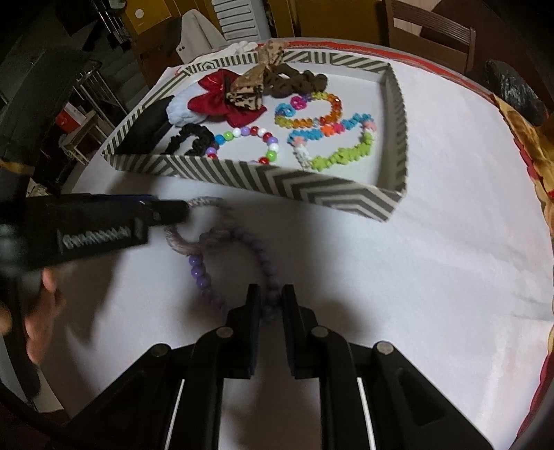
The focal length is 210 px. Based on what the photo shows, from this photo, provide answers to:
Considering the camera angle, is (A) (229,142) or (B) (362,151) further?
(A) (229,142)

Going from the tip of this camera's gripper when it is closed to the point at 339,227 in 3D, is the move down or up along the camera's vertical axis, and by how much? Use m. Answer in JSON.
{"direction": "up", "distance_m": 0.043}

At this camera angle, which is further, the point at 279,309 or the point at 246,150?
the point at 246,150

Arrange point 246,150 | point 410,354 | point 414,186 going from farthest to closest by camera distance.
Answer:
1. point 246,150
2. point 414,186
3. point 410,354

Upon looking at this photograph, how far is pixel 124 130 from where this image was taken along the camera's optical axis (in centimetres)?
22.0

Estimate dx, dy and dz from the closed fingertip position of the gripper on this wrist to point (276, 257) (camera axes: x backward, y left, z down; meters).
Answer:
(-0.008, -0.004, -0.023)

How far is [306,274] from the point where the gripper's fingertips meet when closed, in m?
0.026

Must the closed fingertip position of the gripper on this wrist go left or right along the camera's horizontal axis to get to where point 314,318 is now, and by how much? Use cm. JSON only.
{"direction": "right", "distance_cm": 2.0}

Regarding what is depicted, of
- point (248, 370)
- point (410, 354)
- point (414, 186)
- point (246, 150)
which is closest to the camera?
point (248, 370)

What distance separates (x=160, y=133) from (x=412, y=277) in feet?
0.985

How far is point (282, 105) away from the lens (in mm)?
195

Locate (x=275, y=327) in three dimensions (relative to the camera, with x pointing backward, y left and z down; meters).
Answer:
(-0.120, -0.005, 0.055)

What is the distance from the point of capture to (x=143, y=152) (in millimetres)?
206

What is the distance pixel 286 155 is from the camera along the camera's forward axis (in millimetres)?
171

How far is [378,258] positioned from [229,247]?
102 mm

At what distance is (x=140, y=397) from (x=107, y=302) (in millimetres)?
157

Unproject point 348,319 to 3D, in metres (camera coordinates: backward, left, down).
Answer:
(-0.113, -0.048, 0.049)

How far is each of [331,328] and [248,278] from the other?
0.202 feet

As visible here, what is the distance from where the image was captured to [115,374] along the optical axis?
12.4 centimetres

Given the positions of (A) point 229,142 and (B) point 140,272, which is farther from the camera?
(A) point 229,142

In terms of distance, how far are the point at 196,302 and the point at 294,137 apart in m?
0.152

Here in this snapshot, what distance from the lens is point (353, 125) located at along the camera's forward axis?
170mm

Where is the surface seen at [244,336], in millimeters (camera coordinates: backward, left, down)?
(-77, 9, 39)

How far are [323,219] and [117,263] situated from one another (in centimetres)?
18.9

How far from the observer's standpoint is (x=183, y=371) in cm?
6.1

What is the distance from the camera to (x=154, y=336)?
0.132 metres

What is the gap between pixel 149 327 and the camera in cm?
13.6
